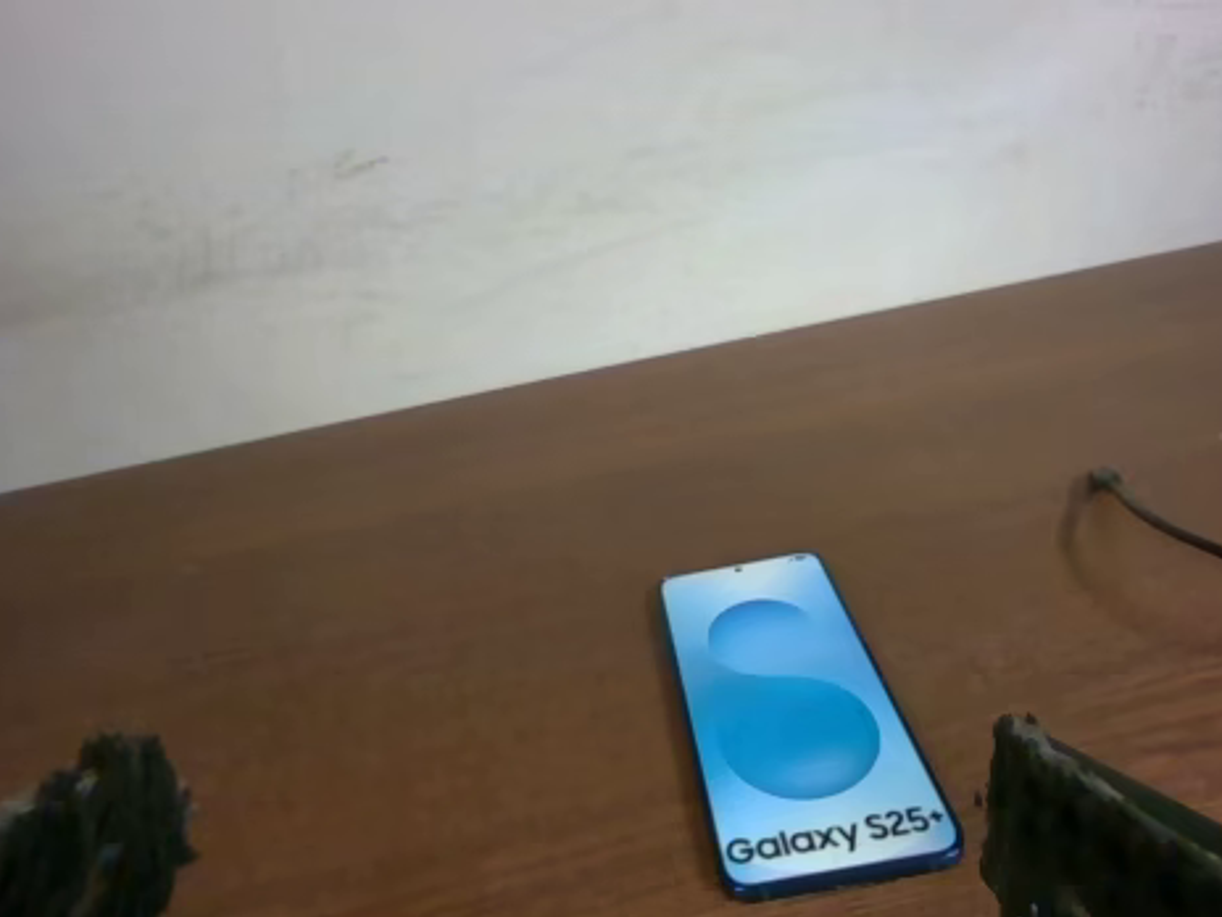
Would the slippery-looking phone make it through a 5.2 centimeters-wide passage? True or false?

False.

